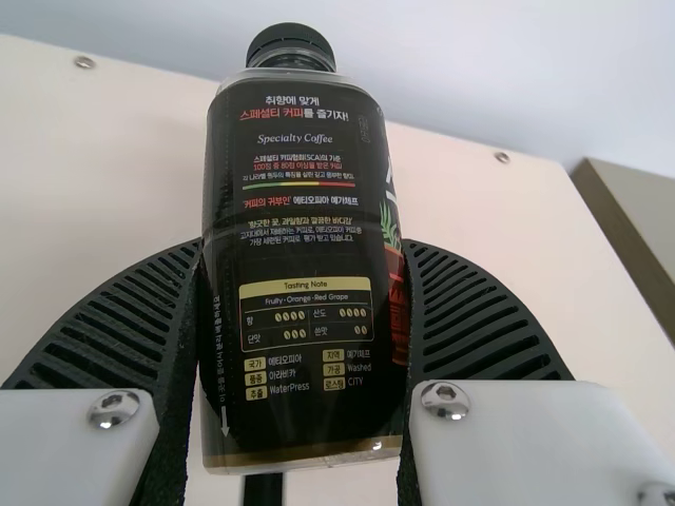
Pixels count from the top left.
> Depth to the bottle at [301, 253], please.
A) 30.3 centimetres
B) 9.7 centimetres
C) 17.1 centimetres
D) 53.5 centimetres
B)
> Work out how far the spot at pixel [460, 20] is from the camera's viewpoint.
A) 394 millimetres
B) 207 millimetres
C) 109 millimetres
A)
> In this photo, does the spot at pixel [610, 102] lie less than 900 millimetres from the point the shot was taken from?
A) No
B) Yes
B)
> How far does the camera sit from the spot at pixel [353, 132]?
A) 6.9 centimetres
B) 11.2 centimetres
B)
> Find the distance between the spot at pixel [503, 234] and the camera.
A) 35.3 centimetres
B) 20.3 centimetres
A)
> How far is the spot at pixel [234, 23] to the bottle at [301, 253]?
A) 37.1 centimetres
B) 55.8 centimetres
A)
